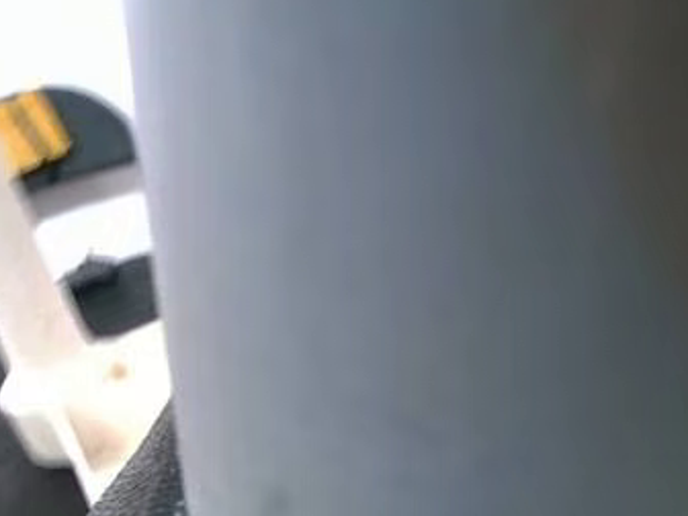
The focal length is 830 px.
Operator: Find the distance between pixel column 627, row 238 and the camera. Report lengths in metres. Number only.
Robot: 0.046
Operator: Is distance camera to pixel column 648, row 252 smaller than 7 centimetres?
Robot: Yes.
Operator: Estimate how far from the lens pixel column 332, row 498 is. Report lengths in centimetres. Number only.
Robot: 5.7
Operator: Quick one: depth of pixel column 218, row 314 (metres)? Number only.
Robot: 0.058
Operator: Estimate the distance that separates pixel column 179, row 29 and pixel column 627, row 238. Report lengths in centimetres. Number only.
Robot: 3.0
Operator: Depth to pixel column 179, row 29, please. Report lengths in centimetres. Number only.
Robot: 5.1
